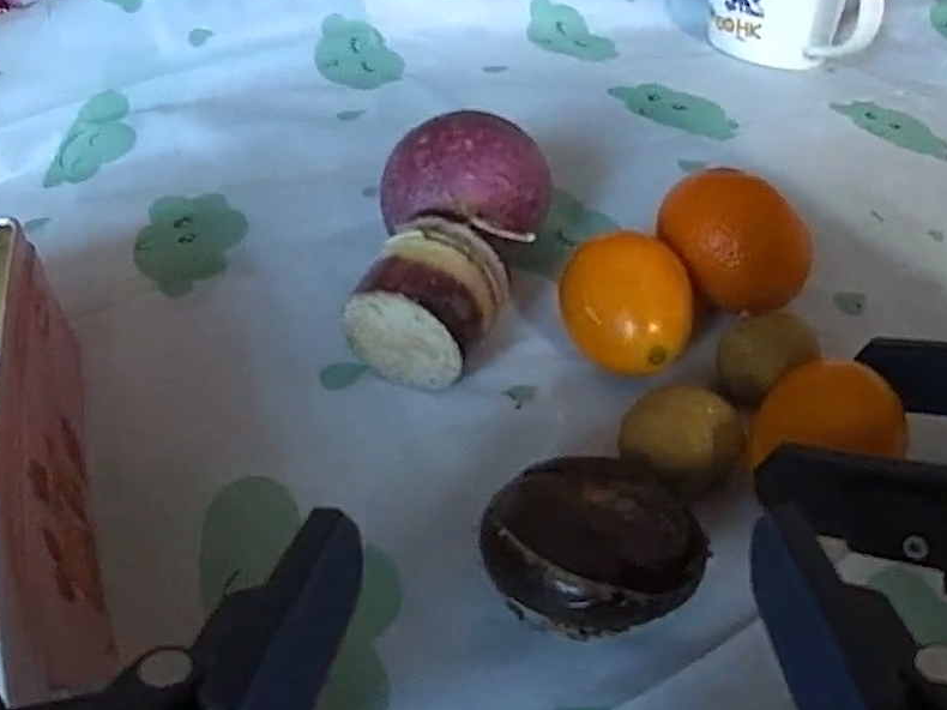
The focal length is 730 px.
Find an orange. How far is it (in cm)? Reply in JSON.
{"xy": [626, 300], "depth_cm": 18.2}
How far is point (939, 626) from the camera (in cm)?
14.0
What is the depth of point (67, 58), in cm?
30.2
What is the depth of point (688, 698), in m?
0.131
